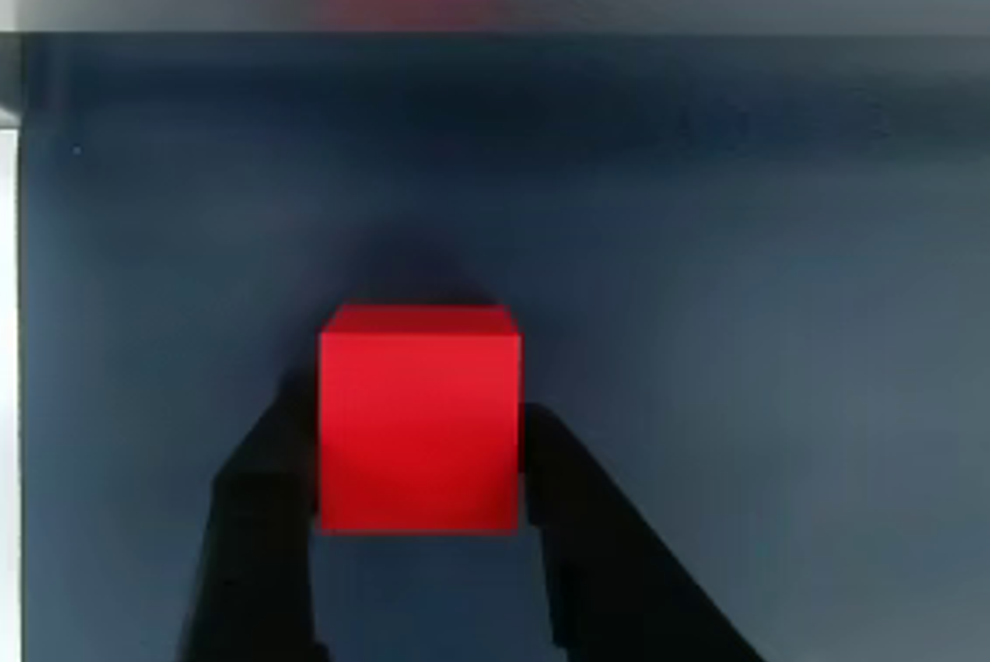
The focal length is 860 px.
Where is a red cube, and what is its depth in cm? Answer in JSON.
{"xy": [418, 380], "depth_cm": 13.5}
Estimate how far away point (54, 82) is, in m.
0.15
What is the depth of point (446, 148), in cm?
16.1
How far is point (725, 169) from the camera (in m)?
0.17
